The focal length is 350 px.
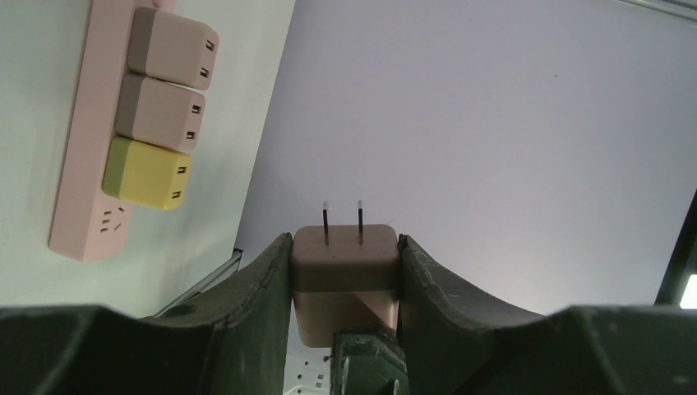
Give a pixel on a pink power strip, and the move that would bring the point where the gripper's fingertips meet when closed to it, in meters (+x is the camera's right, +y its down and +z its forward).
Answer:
(82, 165), offset (-0.174, -0.040, 0.080)

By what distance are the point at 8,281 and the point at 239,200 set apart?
45.5 cm

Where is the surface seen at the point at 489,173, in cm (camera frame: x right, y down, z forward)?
(29.7, -5.5, 75.1)

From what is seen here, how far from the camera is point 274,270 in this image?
0.102m

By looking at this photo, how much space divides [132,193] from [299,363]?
0.326 meters

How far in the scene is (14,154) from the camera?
19.7 cm

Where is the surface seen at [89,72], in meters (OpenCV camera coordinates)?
(-0.167, -0.081, 0.223)

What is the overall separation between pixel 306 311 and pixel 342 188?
627mm

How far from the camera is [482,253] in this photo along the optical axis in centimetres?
76.7

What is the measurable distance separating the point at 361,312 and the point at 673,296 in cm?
96.0

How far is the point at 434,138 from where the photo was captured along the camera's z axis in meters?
0.746

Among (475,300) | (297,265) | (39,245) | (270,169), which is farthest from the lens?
(270,169)

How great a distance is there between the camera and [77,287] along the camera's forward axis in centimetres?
27.8

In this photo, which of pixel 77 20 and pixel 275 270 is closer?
pixel 275 270

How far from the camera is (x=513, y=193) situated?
2.472 feet

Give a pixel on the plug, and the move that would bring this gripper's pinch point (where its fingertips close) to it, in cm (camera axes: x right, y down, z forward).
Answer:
(346, 264), offset (0.0, 0.5, -2.5)

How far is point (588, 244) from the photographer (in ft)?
2.488

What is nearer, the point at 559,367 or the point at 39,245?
the point at 559,367

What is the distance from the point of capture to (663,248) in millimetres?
762
